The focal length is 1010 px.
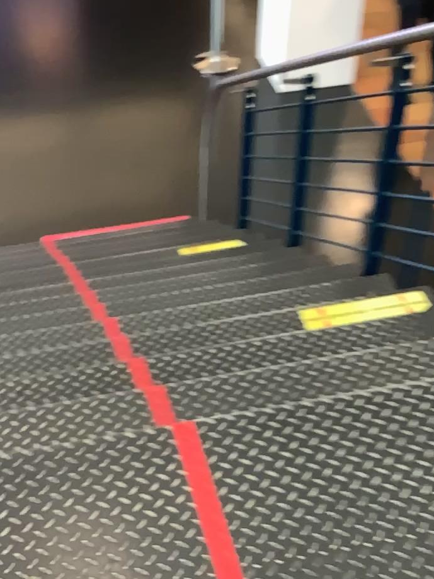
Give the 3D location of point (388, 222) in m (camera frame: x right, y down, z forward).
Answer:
(0.61, -0.24, 3.65)

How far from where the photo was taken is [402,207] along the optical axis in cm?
356

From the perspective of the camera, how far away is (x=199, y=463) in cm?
202

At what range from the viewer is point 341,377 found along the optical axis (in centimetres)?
244

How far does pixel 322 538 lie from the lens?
74.8 inches

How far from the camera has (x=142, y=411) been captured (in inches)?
93.3

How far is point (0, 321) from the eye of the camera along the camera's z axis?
367 centimetres

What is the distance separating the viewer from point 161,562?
1.85m

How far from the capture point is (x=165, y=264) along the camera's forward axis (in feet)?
15.0

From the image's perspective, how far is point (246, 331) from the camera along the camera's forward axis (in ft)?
9.91

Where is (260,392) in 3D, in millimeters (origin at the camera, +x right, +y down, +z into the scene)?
(105, 245, 2401)
